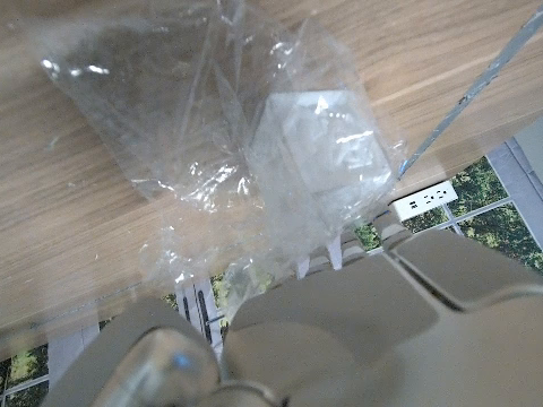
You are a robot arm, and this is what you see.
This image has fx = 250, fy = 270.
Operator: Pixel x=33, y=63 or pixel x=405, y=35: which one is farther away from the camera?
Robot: Pixel x=405, y=35.
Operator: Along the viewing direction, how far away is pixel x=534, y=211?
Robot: Approximately 568 mm.
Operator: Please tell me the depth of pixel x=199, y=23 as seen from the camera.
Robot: Approximately 83 mm.
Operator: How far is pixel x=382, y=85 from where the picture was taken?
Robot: Approximately 153 mm.
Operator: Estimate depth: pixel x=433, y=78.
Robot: Approximately 167 mm.
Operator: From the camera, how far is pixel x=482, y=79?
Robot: Approximately 191 mm.
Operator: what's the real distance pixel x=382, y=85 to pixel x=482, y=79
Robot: Approximately 103 mm.
